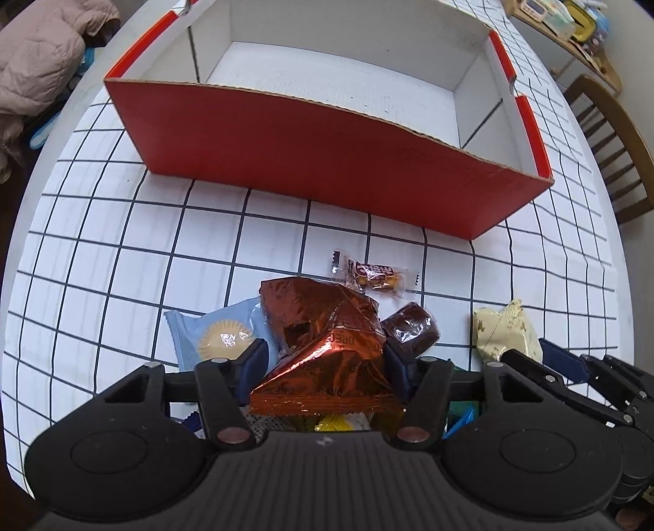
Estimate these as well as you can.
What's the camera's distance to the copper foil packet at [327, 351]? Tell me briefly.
About 122 millimetres.

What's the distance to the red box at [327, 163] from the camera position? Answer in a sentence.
It's about 178 millimetres away.

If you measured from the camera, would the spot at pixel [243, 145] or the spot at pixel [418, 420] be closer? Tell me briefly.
Going with the spot at pixel [418, 420].

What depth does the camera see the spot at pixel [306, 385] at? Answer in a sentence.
It's about 120 millimetres away.

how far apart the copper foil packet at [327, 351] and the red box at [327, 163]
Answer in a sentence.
That's roughly 112 millimetres.

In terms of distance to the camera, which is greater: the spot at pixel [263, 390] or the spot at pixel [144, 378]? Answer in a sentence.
The spot at pixel [263, 390] is the farther one.

